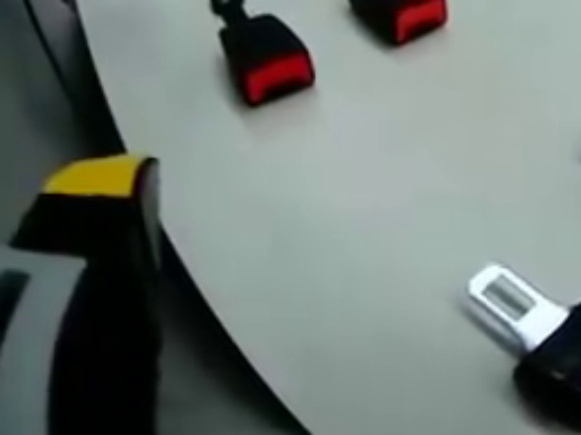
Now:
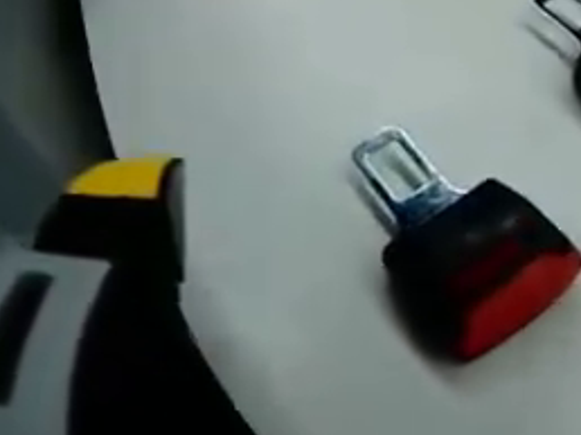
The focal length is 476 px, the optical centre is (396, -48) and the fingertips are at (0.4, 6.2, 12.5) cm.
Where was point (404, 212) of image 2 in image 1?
[523, 335]
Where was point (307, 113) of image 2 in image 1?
[404, 259]
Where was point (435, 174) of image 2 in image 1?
[539, 297]
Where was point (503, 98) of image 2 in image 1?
[575, 226]
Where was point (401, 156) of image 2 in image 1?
[508, 287]
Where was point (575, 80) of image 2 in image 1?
out of view
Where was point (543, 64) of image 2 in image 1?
out of view
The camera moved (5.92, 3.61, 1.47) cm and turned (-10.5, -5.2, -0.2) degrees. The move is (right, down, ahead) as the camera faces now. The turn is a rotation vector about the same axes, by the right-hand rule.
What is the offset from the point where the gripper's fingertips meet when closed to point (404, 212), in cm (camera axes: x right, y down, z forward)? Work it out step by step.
Match in image 1: (523, 335)
Lens distortion: too large to triangulate
Depth ≈ 14.0 cm
Right of the camera ≈ 0.3 cm
Down from the camera ≈ 8.6 cm
From the fingertips = (right, down, depth) − fingertips = (0.3, 8.6, 14.0) − (0.4, 6.2, 12.5) = (-0.1, 2.4, 1.5) cm
Is that point where the fingertips would close? no
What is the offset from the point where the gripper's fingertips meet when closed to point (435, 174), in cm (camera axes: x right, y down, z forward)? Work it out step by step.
Match in image 1: (539, 297)
Lens distortion: too large to triangulate
Depth ≈ 15.4 cm
Right of the camera ≈ 1.4 cm
Down from the camera ≈ 7.8 cm
From the fingertips = (right, down, depth) − fingertips = (1.4, 7.8, 15.4) − (0.4, 6.2, 12.5) = (1.0, 1.6, 2.9) cm
Is that point where the fingertips would close? no
